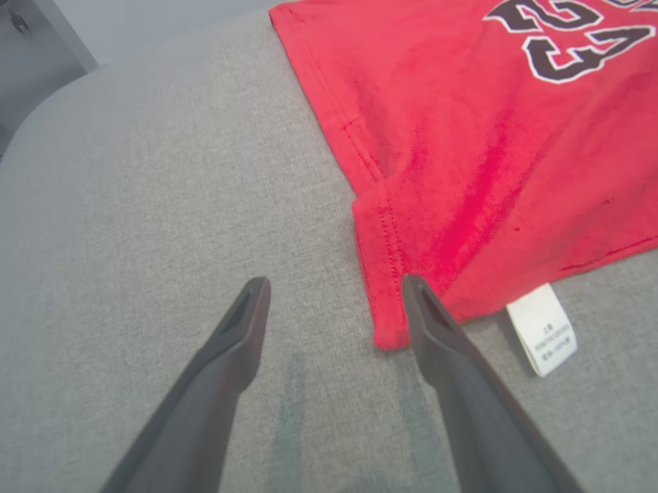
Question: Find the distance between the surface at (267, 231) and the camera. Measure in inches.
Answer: Roughly 7.4 inches from the viewpoint.

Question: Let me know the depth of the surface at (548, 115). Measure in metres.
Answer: Depth: 0.181 metres.

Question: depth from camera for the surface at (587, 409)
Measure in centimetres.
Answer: Close to 13.2 centimetres.

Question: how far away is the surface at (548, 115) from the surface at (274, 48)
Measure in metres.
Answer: About 0.212 metres, straight-line.

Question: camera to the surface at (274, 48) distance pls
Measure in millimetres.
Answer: Close to 274 millimetres.

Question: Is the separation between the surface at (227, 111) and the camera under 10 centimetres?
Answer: no

